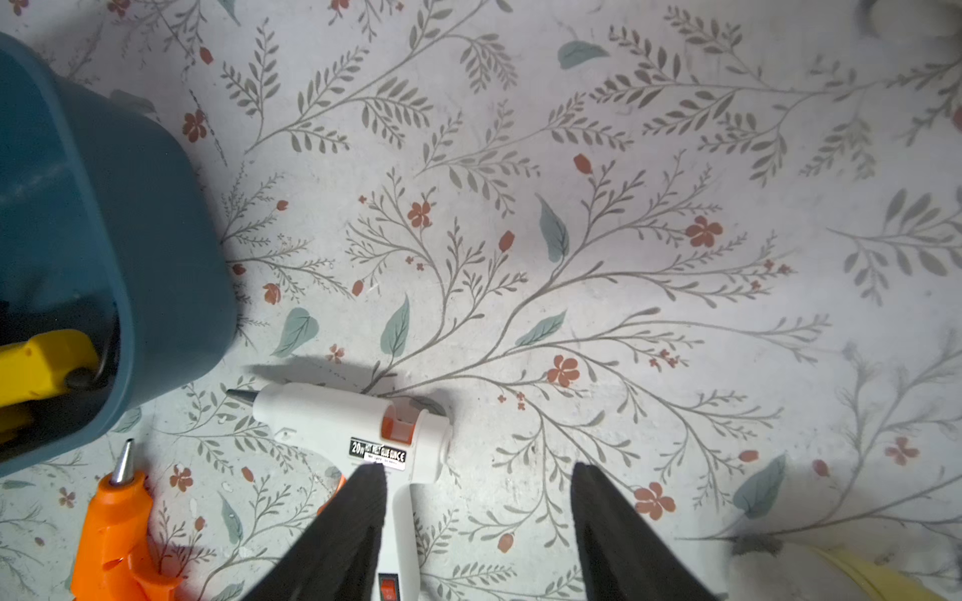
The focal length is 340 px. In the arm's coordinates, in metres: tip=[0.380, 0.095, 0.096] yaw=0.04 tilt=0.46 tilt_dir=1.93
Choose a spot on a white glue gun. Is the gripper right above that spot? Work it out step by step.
White glue gun: at (355, 428)
Going straight down, the gripper lands at: (503, 391)
Gap right in the picture ≈ -0.072 m
Gap up in the picture ≈ -0.015 m
Picture right, in the arm's axes = (cos(yaw), sin(yaw)) = (cos(0.04), sin(0.04)) = (0.999, 0.040)
Picture up, in the arm's axes = (-sin(yaw), cos(yaw)) = (-0.040, 0.999)
Move = gap right × picture right + gap up × picture up = -0.072 × (0.999, 0.040) + (-0.015) × (-0.040, 0.999) = (-0.071, -0.018) m
New position = tip + move = (0.380, 0.095) + (-0.071, -0.018) = (0.309, 0.077) m
Length of the move = √((-0.071)² + (-0.018)²) = 0.073 m
Lined up (within 0.02 m)? 0.073 ≥ 0.02, so no
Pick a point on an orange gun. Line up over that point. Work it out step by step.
Orange gun: at (115, 572)
Going straight down, the gripper lands at: (503, 391)
Gap right in the picture ≈ -0.230 m
Gap up in the picture ≈ -0.110 m
Picture right, in the arm's axes = (cos(yaw), sin(yaw)) = (cos(0.04), sin(0.04)) = (0.999, 0.040)
Picture up, in the arm's axes = (-sin(yaw), cos(yaw)) = (-0.040, 0.999)
Move = gap right × picture right + gap up × picture up = -0.230 × (0.999, 0.040) + (-0.110) × (-0.040, 0.999) = (-0.225, -0.119) m
New position = tip + move = (0.380, 0.095) + (-0.225, -0.119) = (0.155, -0.024) m
Length of the move = √((-0.225)² + (-0.119)²) = 0.255 m
Already lined up (within 0.02 m)? 0.255 ≥ 0.02, so no
